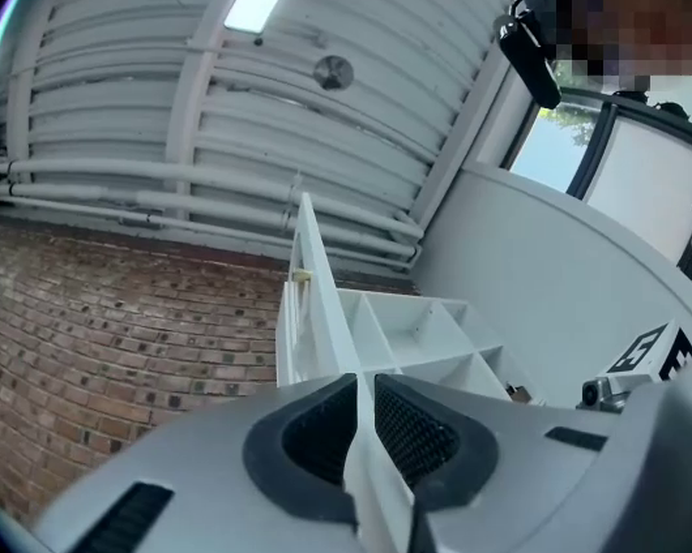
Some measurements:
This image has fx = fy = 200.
| the spot at pixel x=522, y=296 distance from lens | 0.83 m |
| extra depth of the spot at pixel x=332, y=273 over the spot at pixel x=367, y=213 | 0.19 m |
| measured distance the spot at pixel x=332, y=273 to the spot at pixel x=445, y=107 | 1.62 m |
| the spot at pixel x=336, y=235 distance from viewpoint | 1.24 m |
| the spot at pixel x=283, y=164 distance from viewpoint | 1.26 m |
| the spot at pixel x=522, y=296 → the spot at pixel x=367, y=213 length | 1.04 m |
| camera range to the spot at pixel x=384, y=128 | 1.23 m |
